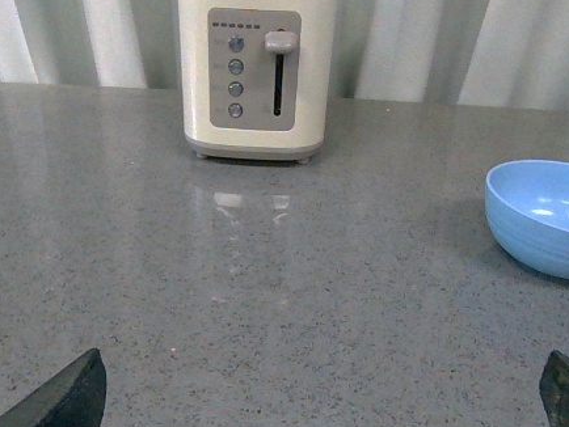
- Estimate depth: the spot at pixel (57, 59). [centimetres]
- roughly 81.5 centimetres
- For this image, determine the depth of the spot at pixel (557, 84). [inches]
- roughly 32.3 inches
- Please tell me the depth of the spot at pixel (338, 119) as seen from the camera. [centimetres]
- roughly 73.9 centimetres
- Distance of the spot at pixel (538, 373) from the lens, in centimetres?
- roughly 30.7 centimetres
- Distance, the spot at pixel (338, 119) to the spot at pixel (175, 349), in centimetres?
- roughly 49.9 centimetres
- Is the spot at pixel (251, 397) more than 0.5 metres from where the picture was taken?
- no
